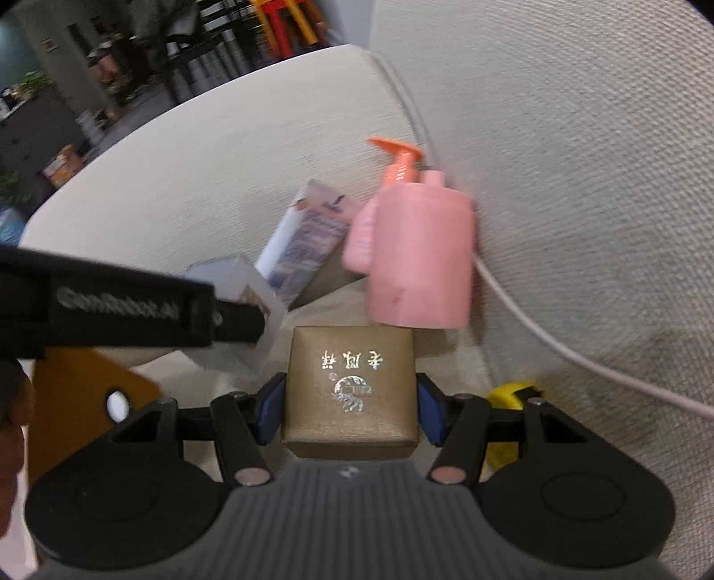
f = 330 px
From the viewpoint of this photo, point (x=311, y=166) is 21.9 cm away.
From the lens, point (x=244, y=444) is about 6.7 cm away.
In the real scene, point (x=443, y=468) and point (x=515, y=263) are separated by 11.1 cm, point to point.
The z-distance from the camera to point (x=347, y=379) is 11.7 cm.
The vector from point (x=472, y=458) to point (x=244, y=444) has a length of 5.0 cm.
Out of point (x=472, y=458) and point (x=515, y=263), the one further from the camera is point (x=515, y=263).
